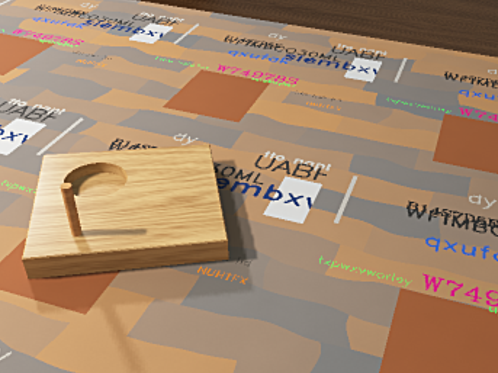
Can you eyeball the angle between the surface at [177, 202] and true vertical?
Approx. 90°.
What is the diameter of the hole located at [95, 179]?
Approx. 3 cm.
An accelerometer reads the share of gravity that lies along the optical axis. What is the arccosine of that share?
Approx. 55°.
